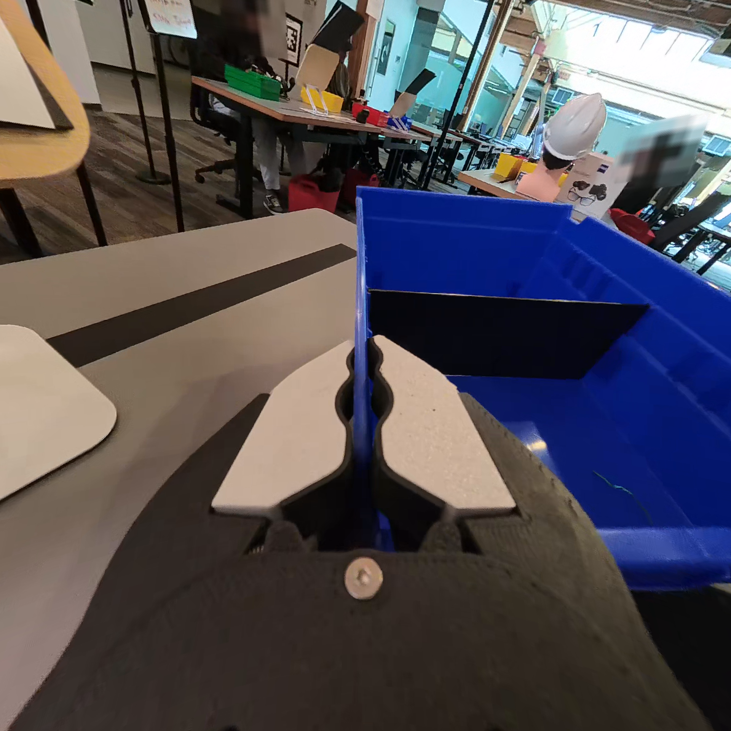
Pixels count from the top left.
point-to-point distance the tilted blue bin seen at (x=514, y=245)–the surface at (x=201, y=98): 2946mm
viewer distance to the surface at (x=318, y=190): 2407mm
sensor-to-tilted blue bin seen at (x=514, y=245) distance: 312mm
